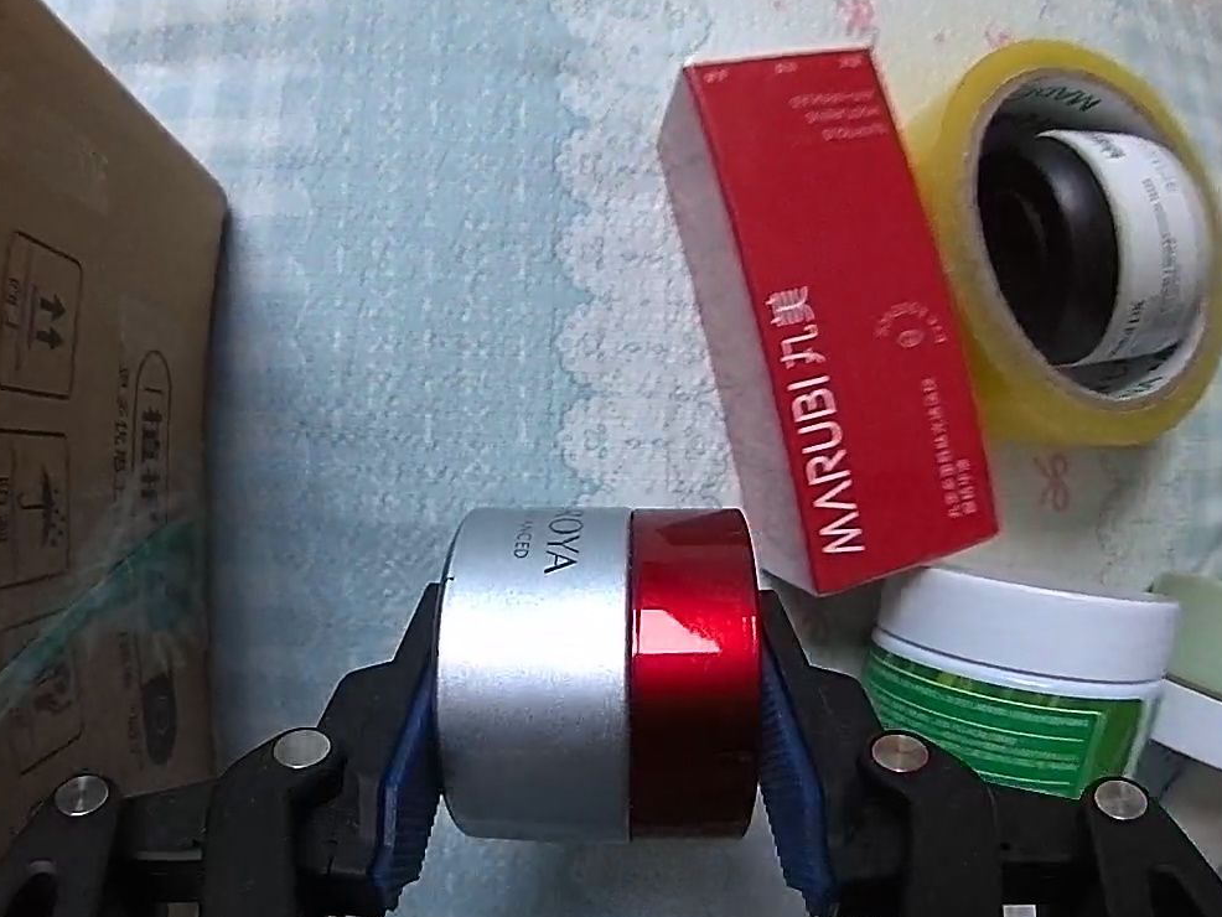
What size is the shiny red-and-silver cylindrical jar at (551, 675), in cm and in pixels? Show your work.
Actual size ≈ 4.2 cm
Edge pixels: (436, 675), (760, 675)
Size in the image = 760 − 436 = 324 px
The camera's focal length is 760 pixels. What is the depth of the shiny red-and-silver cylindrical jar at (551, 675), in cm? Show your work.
Depth = focal length × actual size ÷ size in the image = 760 × 4.2 ÷ 324 = 9.9 cm
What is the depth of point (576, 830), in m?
0.097
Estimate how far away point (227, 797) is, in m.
0.065
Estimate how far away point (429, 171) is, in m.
0.160
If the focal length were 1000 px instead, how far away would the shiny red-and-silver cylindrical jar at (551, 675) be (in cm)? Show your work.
Depth = focal length × actual size ÷ size in the image = 1000 × 4.2 ÷ 324 = 13.0 cm
